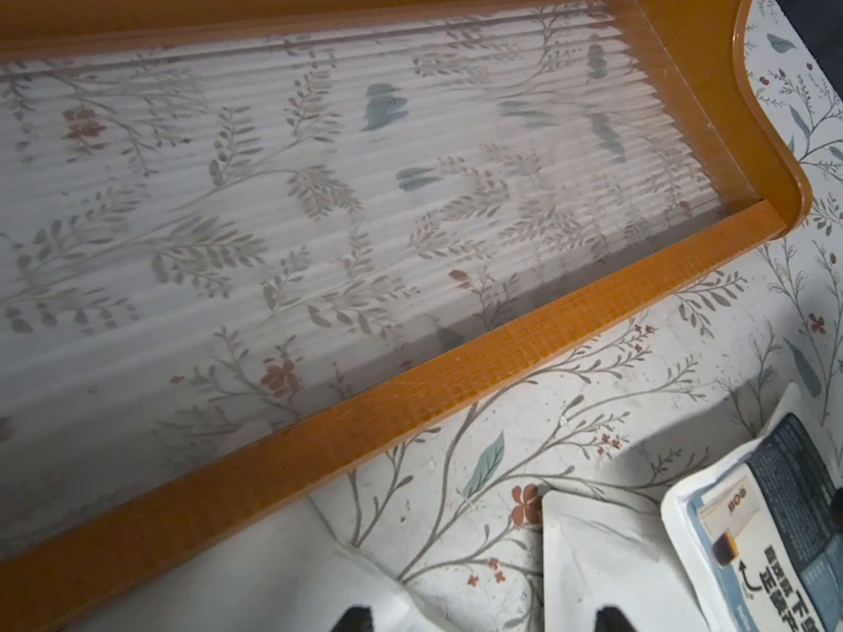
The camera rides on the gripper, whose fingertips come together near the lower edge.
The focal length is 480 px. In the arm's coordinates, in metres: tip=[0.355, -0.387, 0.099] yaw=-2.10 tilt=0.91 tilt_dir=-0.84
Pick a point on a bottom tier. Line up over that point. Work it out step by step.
Bottom tier: pixel (241, 214)
Spot straight below the gripper: (398, 605)
Error right in the picture ≈ -0.069 m
Error up in the picture ≈ 0.131 m
Picture right, in the arm's axes = (cos(yaw), sin(yaw)) = (cos(-2.10), sin(-2.10)) = (-0.505, -0.863)
Picture up, in the arm's axes = (-sin(yaw), cos(yaw)) = (0.863, -0.505)
Move = error right · picture right + error up · picture up = -0.069 · (-0.505, -0.863) + 0.131 · (0.863, -0.505) = (0.148, -0.007) m
Target = tip + move = (0.355, -0.387) + (0.148, -0.007) = (0.503, -0.394) m
Distance to move = √(0.148² + (-0.007)²) = 0.148 m
Lined up before moving (within 0.02 m)? 0.148 ≥ 0.02, so no
